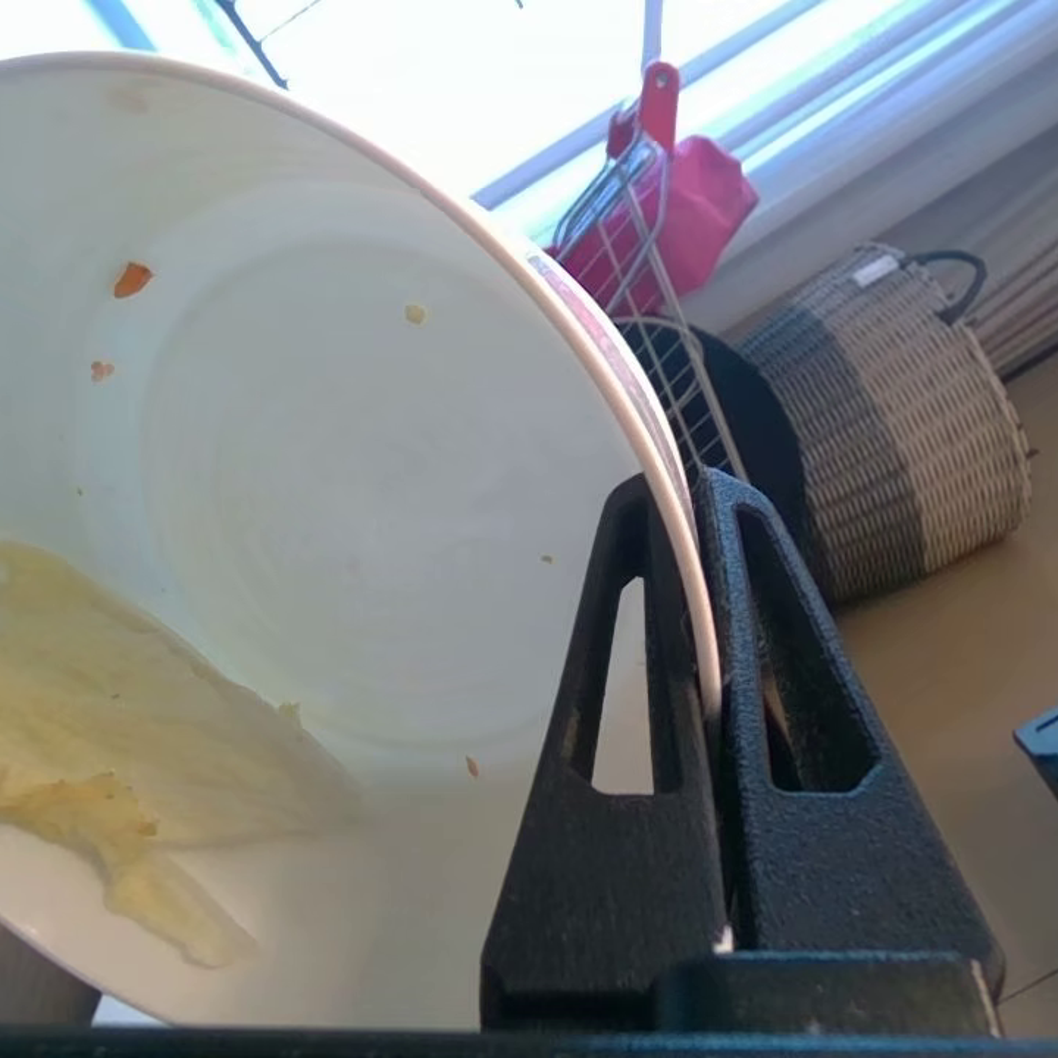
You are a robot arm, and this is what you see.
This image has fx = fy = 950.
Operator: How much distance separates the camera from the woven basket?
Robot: Approximately 110.4cm
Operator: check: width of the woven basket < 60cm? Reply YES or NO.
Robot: YES
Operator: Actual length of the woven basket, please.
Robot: Approximately 39.6cm
